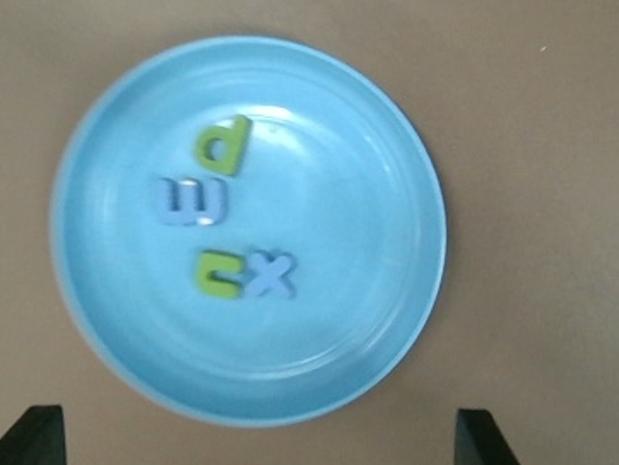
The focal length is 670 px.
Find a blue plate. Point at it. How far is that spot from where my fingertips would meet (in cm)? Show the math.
Where the fingertips would meet: at (259, 446), depth ≈ 16.4 cm
Blue plate: at (252, 231), depth ≈ 35.4 cm
Forward = object depth - fingertip depth = 35.4 - 16.4 = 19.0 cm
Right of the fingertips ≈ -1.6 cm
Down from the fingertips ≈ -4.3 cm
Straight-line distance = √(forward² + right² + down²) = √(19.0² + (-1.6)² + (-4.3)²) = 19.5 cm
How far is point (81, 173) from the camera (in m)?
0.342
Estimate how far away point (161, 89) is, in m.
0.338
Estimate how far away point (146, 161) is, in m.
0.351
